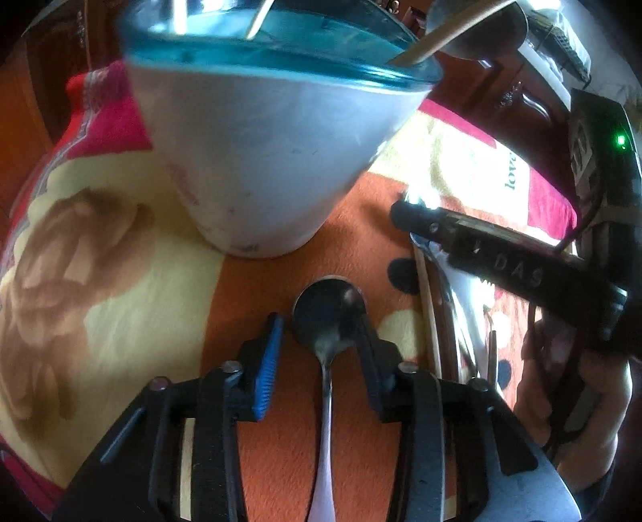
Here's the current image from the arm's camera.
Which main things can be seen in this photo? Container, spoon, patterned cloth, gripper, hand, cabinets
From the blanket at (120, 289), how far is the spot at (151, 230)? 0.042m
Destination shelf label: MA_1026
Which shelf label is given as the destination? MA_1026
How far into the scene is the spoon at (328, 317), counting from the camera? 0.119m
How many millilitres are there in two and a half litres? 2,500 millilitres
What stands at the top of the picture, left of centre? It is a white container with a blue rim.
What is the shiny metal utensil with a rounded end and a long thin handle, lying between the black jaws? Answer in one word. Spoon
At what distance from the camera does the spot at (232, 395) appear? 0.066m
